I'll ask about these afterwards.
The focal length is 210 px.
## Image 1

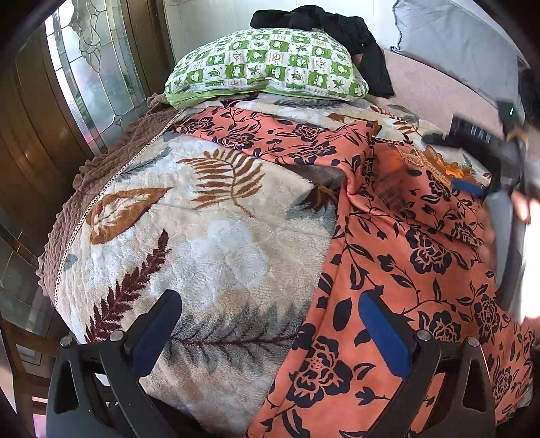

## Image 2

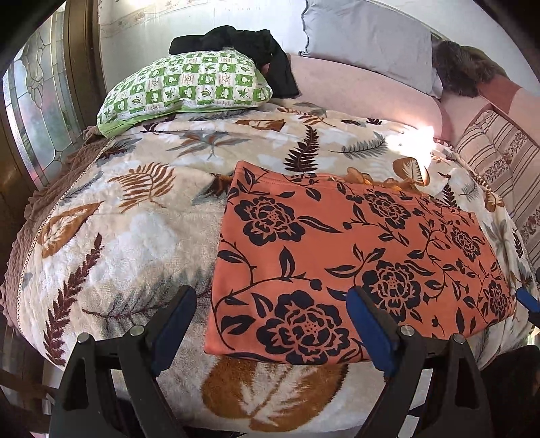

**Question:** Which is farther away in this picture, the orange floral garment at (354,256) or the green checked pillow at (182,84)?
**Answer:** green checked pillow

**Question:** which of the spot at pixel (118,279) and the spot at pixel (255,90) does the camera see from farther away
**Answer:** spot at pixel (255,90)

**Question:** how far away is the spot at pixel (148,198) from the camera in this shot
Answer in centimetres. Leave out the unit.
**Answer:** 27.7

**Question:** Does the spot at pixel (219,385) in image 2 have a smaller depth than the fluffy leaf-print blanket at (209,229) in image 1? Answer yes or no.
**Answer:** Yes

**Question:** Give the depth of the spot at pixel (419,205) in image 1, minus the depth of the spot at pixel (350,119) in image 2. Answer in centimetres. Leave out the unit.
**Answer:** -31.8

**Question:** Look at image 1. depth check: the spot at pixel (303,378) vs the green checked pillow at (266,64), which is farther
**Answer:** green checked pillow at (266,64)

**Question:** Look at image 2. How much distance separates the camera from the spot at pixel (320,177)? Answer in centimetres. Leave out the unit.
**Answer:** 31.9

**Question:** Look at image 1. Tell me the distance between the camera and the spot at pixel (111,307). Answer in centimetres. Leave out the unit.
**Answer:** 18.8

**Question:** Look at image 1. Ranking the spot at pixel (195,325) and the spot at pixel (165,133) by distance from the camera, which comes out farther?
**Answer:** spot at pixel (165,133)

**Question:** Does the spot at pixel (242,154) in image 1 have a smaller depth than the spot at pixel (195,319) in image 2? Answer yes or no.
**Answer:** No

